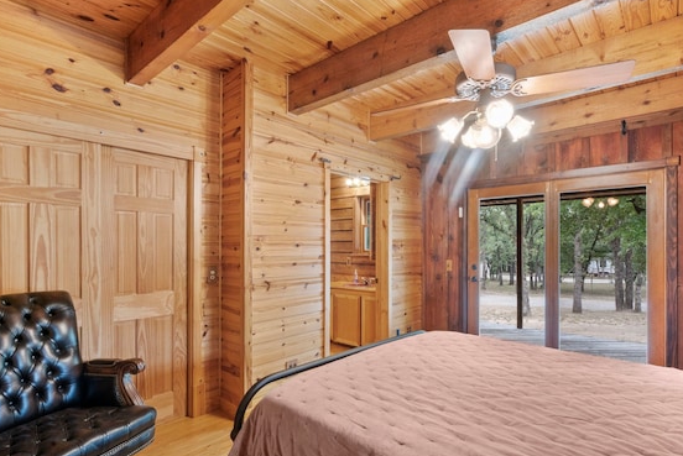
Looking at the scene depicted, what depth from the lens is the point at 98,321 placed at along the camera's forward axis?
2.57m

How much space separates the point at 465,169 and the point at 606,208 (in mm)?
1512

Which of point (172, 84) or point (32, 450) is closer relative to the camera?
point (32, 450)

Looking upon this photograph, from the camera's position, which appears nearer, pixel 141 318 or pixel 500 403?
pixel 500 403

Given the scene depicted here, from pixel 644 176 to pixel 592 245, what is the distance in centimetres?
82

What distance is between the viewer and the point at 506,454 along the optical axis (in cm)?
106

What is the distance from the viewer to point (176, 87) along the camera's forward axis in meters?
2.95

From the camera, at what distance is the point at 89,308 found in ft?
8.32

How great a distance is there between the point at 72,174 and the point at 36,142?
249 mm

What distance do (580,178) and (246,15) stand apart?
3.41 metres

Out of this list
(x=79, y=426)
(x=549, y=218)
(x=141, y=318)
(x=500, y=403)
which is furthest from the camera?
(x=549, y=218)

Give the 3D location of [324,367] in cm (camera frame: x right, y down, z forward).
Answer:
(-8, 69, 182)

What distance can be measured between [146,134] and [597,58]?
10.6ft

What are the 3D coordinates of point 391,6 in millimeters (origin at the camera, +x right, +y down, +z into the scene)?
(307, -1337, 2274)

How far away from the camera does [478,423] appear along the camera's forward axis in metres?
1.25

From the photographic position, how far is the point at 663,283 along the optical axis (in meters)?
3.29

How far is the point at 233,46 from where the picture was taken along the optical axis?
2802 millimetres

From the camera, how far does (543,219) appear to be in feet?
13.1

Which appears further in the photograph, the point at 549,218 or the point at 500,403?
the point at 549,218

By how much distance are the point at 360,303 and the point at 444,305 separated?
1045 mm

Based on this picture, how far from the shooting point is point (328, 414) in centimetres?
133

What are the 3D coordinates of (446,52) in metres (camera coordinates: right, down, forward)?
(0.61, -1.02, 2.17)

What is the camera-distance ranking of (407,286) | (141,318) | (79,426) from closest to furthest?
(79,426), (141,318), (407,286)
